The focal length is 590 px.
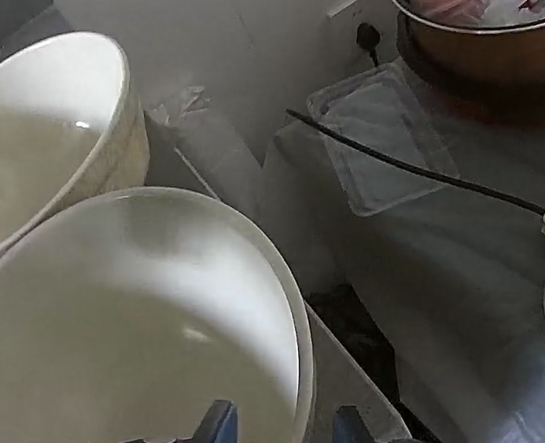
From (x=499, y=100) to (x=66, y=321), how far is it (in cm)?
46.1

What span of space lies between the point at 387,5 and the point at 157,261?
2.149 feet

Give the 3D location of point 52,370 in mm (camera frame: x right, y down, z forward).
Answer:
(-92, 60, 224)

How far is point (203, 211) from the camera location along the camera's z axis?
0.198m

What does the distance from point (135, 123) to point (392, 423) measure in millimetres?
175

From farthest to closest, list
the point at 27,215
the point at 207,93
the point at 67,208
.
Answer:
1. the point at 207,93
2. the point at 27,215
3. the point at 67,208

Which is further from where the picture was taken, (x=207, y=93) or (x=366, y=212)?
(x=207, y=93)

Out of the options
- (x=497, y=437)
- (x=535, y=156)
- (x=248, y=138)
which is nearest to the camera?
(x=497, y=437)

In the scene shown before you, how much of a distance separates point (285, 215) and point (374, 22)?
0.306 metres

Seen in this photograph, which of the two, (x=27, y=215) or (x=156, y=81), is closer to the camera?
(x=27, y=215)

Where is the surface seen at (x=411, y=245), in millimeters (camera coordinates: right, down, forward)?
(129, 22, 529)

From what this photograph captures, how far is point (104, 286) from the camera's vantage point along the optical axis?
230 millimetres

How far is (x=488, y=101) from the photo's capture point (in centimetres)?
54.1

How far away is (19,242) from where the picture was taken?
219 millimetres

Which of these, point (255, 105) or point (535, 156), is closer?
point (535, 156)

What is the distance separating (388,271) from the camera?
557 mm

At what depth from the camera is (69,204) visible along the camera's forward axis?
23.1 centimetres

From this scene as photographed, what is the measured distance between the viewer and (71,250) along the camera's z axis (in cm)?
22.4

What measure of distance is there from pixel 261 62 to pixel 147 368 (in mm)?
555

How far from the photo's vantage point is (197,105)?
2.243 ft

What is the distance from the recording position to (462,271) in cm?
50.1

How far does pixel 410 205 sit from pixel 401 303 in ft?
0.312

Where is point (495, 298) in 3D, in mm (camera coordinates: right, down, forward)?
(195, 65, 478)
